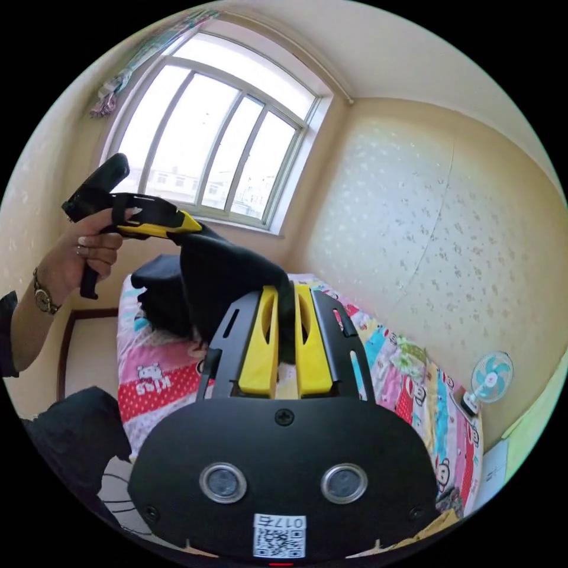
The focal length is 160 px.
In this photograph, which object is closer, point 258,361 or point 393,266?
point 258,361

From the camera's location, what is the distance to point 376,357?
780 millimetres

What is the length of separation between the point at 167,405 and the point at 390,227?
5.124 ft

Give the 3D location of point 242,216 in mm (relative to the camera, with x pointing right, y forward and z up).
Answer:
(-361, 1374, 661)

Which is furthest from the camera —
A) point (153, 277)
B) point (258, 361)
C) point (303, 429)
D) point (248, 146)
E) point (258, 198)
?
point (258, 198)

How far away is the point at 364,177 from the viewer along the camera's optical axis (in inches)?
44.55

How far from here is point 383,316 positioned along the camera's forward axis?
1.164 meters

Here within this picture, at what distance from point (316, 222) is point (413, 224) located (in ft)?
2.897

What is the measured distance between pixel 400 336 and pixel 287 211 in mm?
1418

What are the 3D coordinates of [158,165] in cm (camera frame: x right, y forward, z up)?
(-83.9, 72.5, 83.6)

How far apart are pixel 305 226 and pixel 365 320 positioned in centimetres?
107.2

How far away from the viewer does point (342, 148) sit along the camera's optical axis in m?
1.198

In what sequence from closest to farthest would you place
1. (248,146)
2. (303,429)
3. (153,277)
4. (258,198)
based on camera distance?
(303,429) < (153,277) < (248,146) < (258,198)

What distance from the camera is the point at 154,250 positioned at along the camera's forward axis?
92.3 centimetres

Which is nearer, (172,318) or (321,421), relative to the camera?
(321,421)

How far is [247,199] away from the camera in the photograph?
1.331m

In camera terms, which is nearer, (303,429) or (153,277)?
(303,429)

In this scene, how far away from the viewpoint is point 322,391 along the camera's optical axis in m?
0.058

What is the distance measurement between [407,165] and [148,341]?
6.154 feet

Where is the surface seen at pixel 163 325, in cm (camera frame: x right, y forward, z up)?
(-40.2, 46.1, -11.8)

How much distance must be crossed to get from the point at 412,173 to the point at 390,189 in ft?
0.803

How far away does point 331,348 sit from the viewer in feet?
0.236

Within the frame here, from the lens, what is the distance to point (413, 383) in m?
0.638
